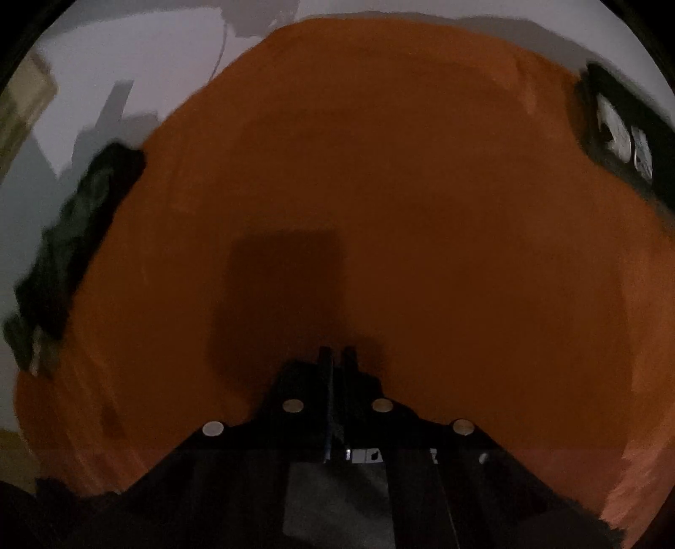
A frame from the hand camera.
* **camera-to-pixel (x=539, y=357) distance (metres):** 0.128
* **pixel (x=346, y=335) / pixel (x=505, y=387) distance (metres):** 0.112
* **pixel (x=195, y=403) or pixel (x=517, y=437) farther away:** pixel (x=195, y=403)
